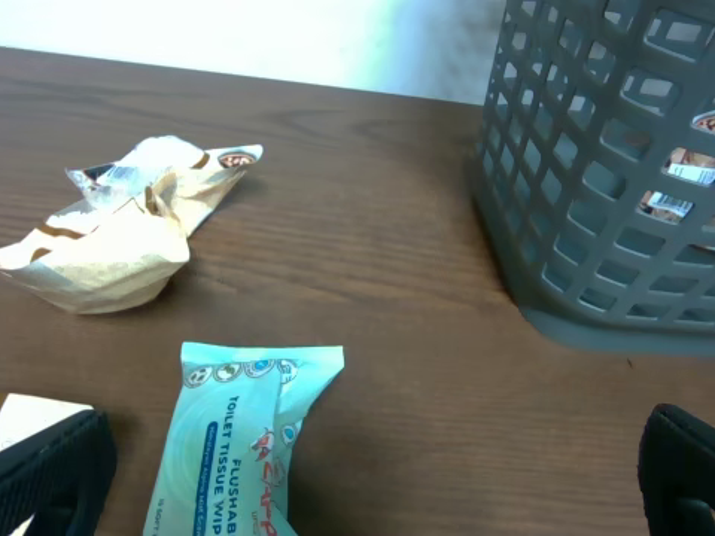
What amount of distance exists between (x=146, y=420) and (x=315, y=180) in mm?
246

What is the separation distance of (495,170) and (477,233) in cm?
5.5

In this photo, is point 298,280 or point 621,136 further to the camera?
point 298,280

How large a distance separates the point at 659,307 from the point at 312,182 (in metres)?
0.269

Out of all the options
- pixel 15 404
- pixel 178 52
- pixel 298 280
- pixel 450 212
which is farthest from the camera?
pixel 178 52

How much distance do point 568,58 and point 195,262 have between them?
25.2 centimetres

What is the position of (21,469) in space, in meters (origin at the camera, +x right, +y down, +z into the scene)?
(-0.049, 0.029, 0.068)

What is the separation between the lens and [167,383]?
0.829 ft

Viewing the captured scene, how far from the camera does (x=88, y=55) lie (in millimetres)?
540

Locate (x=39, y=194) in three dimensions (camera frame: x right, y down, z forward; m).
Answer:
(-0.236, -0.055, 0.349)

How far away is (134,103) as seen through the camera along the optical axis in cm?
47.4

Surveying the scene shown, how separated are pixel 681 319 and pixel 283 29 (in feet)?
1.545

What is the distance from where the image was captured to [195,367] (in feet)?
0.740

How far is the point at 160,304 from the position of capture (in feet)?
0.956

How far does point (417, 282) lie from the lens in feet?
1.125

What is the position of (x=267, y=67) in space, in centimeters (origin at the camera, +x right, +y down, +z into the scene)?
(-10.6, -23.4, 56.1)

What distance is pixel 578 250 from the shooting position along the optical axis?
276 mm

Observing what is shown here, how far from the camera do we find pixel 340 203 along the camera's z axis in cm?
39.9

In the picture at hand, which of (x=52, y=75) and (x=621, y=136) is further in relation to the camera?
(x=52, y=75)

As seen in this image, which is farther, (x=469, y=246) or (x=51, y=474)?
(x=469, y=246)

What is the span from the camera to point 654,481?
0.089 meters

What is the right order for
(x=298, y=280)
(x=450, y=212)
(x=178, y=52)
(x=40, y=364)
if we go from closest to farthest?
(x=40, y=364) < (x=298, y=280) < (x=450, y=212) < (x=178, y=52)

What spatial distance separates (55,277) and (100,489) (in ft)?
0.604
